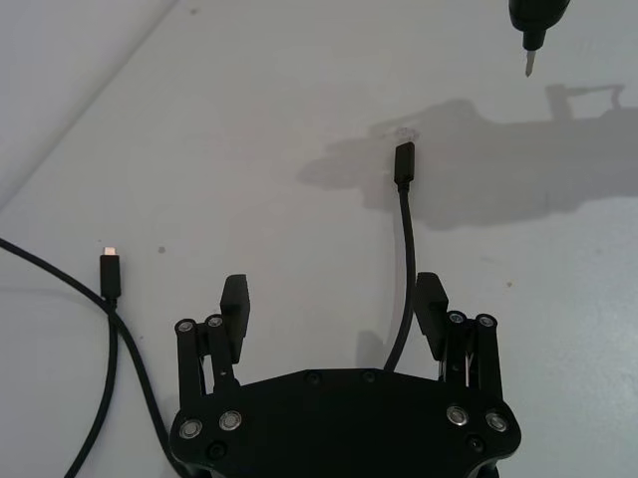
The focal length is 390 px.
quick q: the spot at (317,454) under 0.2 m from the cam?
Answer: Yes
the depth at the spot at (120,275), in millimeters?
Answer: ~244 mm
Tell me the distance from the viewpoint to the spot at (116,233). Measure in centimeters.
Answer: ~26.4 cm
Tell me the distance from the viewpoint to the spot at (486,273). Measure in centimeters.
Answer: ~22.0 cm
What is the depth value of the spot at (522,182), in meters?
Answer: ~0.247 m
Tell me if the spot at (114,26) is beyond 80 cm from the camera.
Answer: No
